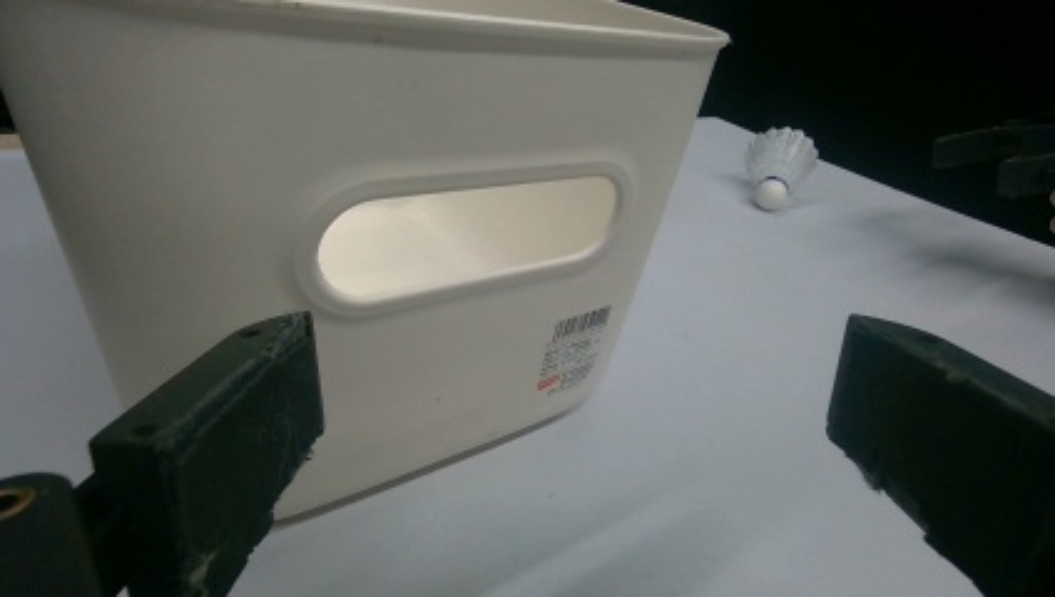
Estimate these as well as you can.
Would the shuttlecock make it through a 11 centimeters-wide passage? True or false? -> true
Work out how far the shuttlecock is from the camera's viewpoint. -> 48.1 centimeters
